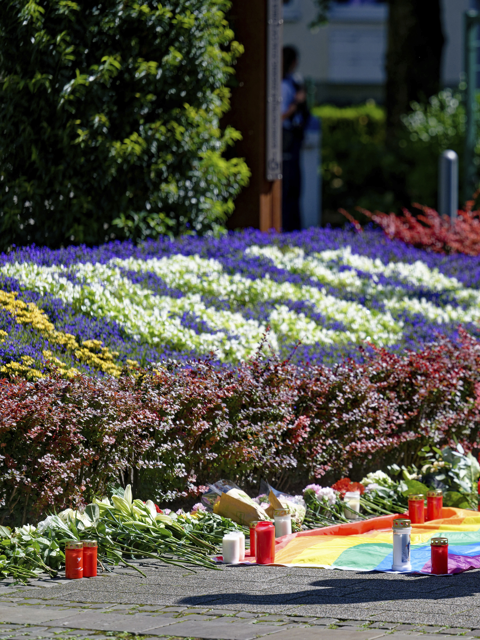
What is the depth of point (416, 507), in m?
11.805
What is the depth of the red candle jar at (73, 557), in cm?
1003.9
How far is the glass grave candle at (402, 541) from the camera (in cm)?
1021.9
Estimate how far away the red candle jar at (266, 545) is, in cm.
1055.5
